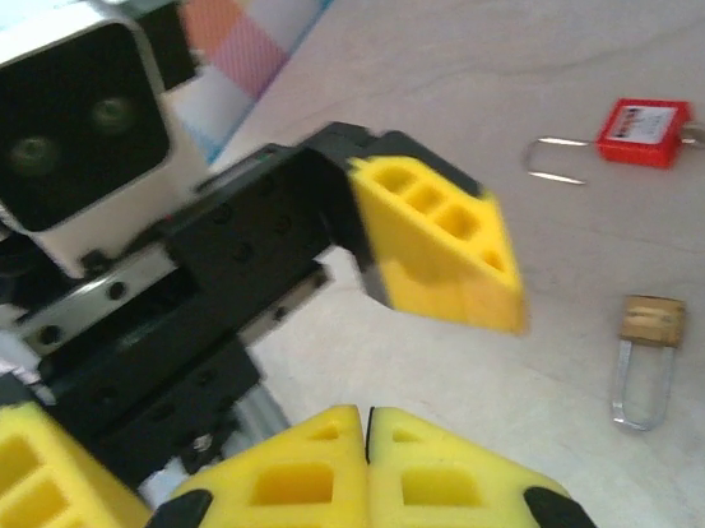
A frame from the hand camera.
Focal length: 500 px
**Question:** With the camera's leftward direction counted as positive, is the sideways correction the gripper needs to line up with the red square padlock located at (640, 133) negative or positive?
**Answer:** Negative

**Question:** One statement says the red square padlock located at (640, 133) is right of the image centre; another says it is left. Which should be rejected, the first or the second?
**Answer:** The second

